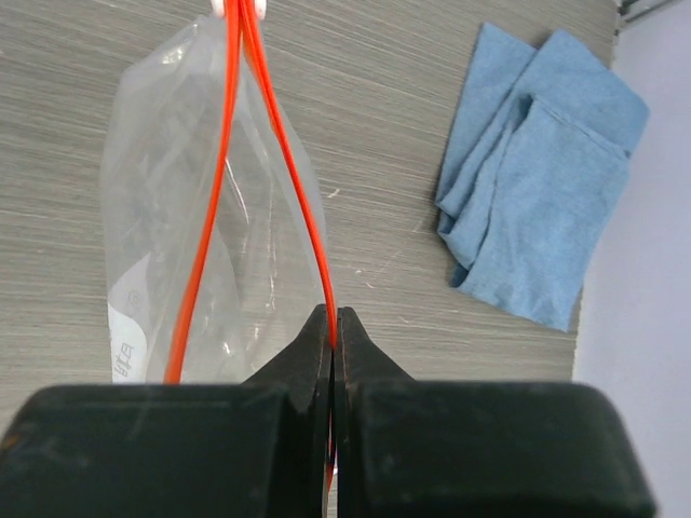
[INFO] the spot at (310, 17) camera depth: 36.2 cm.
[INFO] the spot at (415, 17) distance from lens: 40.2 cm.
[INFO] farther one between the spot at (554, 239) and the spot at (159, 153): The spot at (554, 239).
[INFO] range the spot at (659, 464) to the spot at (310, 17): 57.5 cm.
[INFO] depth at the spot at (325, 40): 36.7 cm.
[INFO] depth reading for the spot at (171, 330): 31.2 cm.
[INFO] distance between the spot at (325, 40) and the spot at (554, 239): 30.3 cm.
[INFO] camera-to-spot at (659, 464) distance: 45.5 cm.
